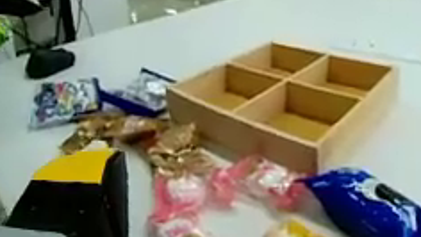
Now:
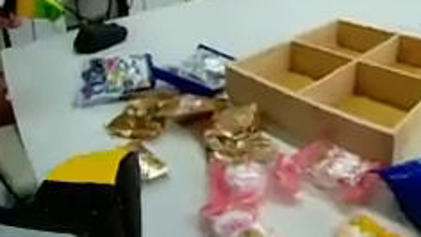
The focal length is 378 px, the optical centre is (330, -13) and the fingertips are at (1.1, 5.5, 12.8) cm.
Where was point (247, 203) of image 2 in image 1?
[187, 212]
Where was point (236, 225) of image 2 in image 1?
[178, 231]
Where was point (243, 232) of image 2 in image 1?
[184, 236]
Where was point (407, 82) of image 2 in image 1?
[333, 99]
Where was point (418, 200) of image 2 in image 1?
[340, 205]
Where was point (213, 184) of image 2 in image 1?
[157, 196]
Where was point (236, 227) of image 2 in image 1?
[178, 232]
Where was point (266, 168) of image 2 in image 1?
[204, 180]
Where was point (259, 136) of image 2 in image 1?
[198, 152]
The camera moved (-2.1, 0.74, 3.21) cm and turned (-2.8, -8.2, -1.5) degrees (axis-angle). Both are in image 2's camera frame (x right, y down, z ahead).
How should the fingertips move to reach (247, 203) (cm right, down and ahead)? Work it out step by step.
Match in image 1: (187, 212)
Lens distortion: too large to triangulate
Estimated depth ≈ 23.2 cm
Right of the camera ≈ -5.9 cm
Down from the camera ≈ 15.4 cm
From the fingertips = (right, down, depth) − fingertips = (-5.9, 15.4, 23.2) − (1.1, 5.5, 12.8) = (-7.0, 9.9, 10.4) cm
Between the fingers? no
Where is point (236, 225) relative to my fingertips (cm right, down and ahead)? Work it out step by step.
Match in image 1: (178, 231)
Lens distortion: too large to triangulate
Estimated depth ≈ 20.3 cm
Right of the camera ≈ -6.1 cm
Down from the camera ≈ 15.4 cm
From the fingertips = (right, down, depth) − fingertips = (-6.1, 15.4, 20.3) − (1.1, 5.5, 12.8) = (-7.2, 9.9, 7.5) cm
Between the fingers? no
